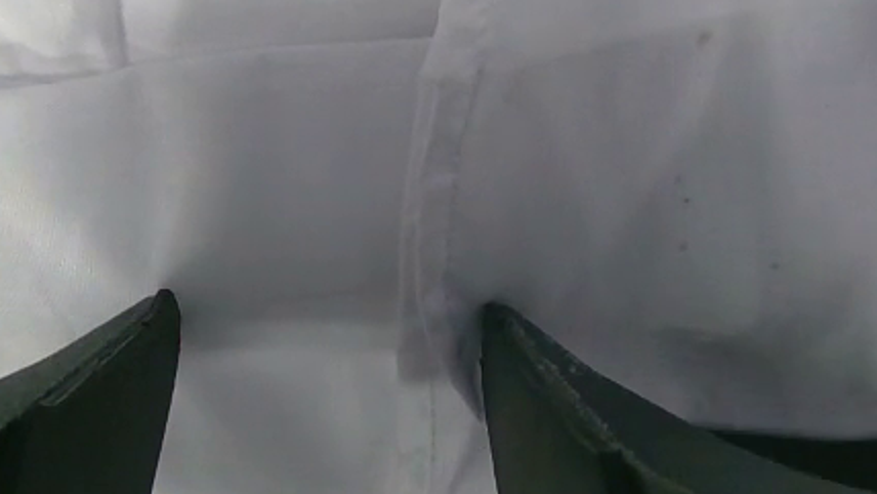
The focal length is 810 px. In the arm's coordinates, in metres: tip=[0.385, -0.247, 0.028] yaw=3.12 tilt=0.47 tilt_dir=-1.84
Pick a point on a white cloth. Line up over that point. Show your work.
White cloth: pixel (343, 33)
Going straight down, the gripper lands at: (326, 305)
Offset right in the picture ~ 0.005 m
Offset up in the picture ~ 0.050 m
Picture right, in the arm's axes = (cos(yaw), sin(yaw)) = (cos(3.12), sin(3.12)) = (-1.000, 0.022)
Picture up, in the arm's axes = (-sin(yaw), cos(yaw)) = (-0.022, -1.000)
Move = offset right * picture right + offset up * picture up = 0.005 * (-1.000, 0.022) + 0.050 * (-0.022, -1.000) = (-0.006, -0.050) m
Goal = tip + move = (0.385, -0.247) + (-0.006, -0.050) = (0.379, -0.297) m
Length of the move = sqrt((-0.006)**2 + (-0.050)**2) = 0.050 m
Lined up to begin with (within 0.02 m)? 0.050 >= 0.02, so no
